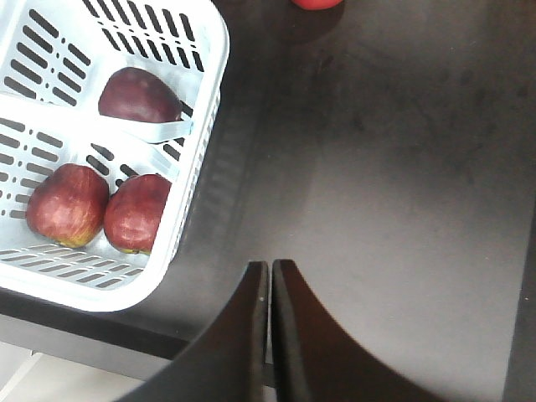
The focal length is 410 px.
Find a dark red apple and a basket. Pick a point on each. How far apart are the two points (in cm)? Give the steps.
Dark red apple: at (65, 208), depth ≈ 41.2 cm
Basket: at (90, 275), depth ≈ 35.6 cm
Gap across the image ≈ 7.3 cm
Depth gap = 41.2 - 35.6 = 5.6 cm
Distance = sqrt(gap across the image^2 + depth gap^2) = sqrt(7.3^2 + 5.6^2) = 9.2 cm
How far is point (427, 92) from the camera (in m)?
0.492
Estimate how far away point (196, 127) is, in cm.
33.9
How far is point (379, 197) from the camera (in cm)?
47.1
